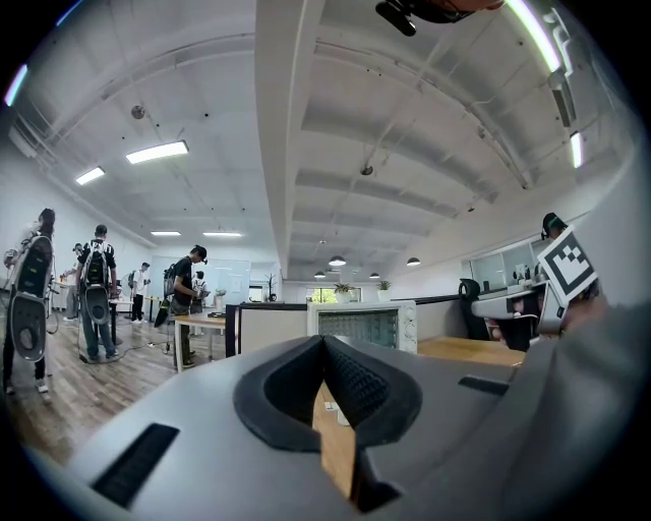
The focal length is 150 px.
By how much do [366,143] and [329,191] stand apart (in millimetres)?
1490

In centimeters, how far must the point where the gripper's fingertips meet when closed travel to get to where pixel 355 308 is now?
42.9

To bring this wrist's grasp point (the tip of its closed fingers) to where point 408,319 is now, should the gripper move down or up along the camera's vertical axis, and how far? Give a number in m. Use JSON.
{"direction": "down", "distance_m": 0.164}

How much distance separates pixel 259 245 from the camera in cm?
502.6

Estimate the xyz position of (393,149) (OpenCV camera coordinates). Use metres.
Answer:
(1.284, -2.007, 2.224)

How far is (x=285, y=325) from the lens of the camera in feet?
2.267

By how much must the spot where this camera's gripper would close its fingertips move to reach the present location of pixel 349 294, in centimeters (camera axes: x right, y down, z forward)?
(9.8, 6.9, 45.0)

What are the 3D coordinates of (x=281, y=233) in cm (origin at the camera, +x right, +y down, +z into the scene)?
(-66.9, -47.7, 252.4)

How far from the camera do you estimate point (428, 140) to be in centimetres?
201.8

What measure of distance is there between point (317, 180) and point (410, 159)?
1988 mm

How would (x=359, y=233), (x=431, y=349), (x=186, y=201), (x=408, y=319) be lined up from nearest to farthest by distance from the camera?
1. (x=408, y=319)
2. (x=431, y=349)
3. (x=186, y=201)
4. (x=359, y=233)

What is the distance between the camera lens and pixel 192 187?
114.82 inches

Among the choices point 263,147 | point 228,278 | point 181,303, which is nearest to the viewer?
point 263,147

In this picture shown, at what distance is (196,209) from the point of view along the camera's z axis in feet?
12.131

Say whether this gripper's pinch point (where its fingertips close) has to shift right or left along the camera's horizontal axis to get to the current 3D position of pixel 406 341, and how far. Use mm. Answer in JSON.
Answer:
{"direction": "right", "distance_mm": 313}

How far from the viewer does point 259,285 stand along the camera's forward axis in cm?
468.1

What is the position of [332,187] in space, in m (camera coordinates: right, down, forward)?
(0.257, -1.701, 3.317)

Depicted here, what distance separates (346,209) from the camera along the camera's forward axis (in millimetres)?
4228

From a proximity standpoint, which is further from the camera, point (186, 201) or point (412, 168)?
point (186, 201)

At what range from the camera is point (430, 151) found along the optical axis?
2223 millimetres

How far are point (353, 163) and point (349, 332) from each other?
10.373ft

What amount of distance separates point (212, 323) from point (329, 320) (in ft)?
4.374

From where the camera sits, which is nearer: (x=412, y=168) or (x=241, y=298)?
(x=412, y=168)

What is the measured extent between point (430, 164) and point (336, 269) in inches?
193.06

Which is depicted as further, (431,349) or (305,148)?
(305,148)

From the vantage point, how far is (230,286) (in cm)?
439.7

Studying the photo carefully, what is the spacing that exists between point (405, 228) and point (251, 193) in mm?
5040
